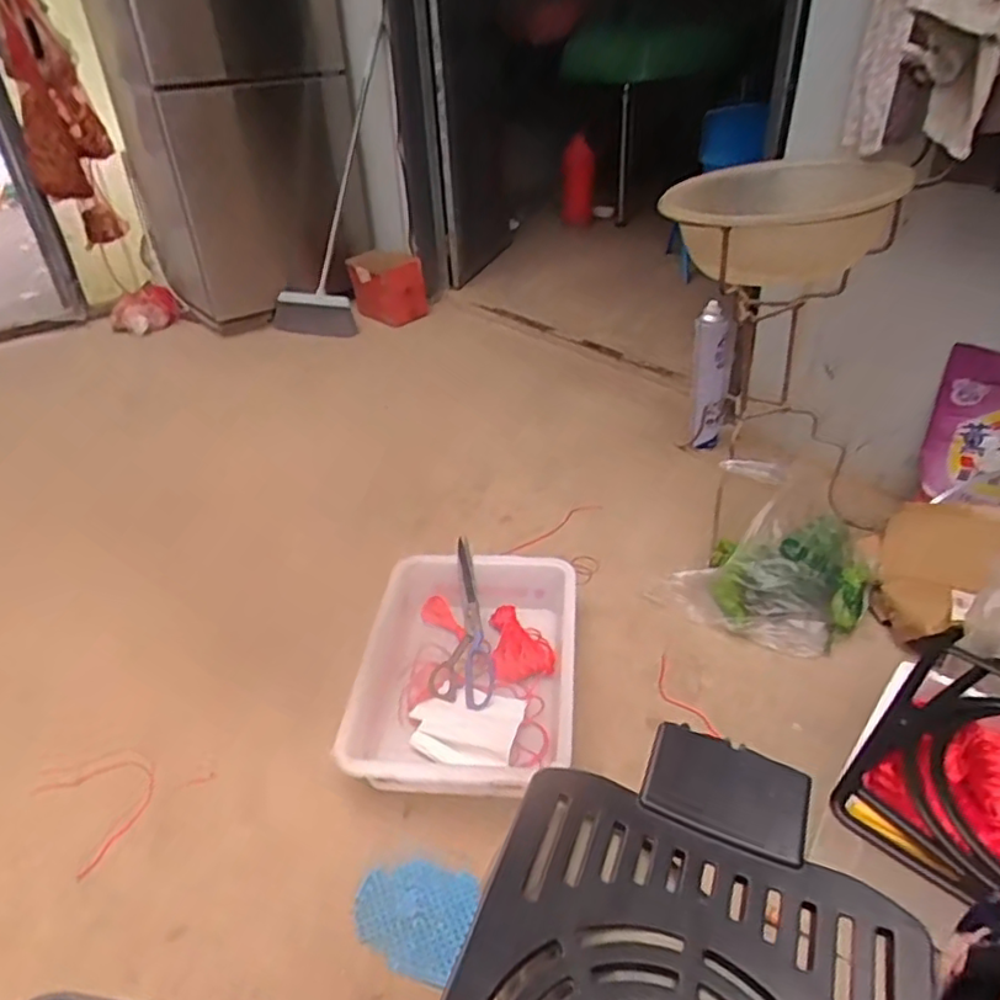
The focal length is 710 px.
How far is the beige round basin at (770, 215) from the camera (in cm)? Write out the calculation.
Endpoints: (657, 202), (906, 196)
Physical size: about 36.8 cm
Apparent size = sqrt((906 - 657)^2 + (202 - 196)^2) = 249 px
Depth = focal length * physical size / apparent size = 710 * 36.8 / 249 = 104.9 cm
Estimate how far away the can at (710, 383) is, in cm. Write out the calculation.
Endpoints: (713, 298), (708, 449)
Physical size: about 31.7 cm
Apparent size = sqrt((713 - 708)^2 + (449 - 298)^2) = 151 px
Depth = focal length * physical size / apparent size = 710 * 31.7 / 151 = 149.1 cm
